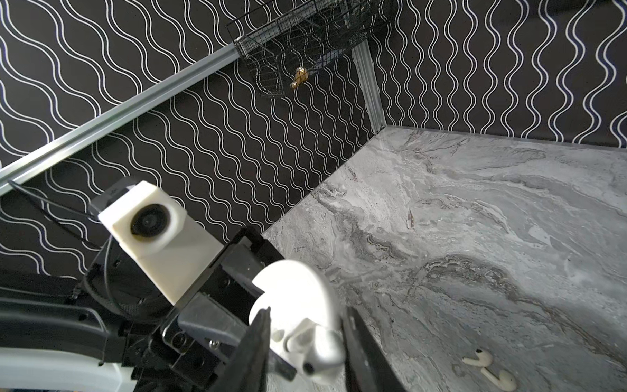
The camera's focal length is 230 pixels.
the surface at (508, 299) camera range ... 32.6 centimeters.
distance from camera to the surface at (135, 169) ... 47.8 centimeters.
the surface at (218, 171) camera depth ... 58.1 centimeters.
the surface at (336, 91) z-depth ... 72.3 centimeters.
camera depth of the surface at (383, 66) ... 71.6 centimeters.
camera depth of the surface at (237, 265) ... 15.9 centimeters.
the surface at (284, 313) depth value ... 10.6 centimeters.
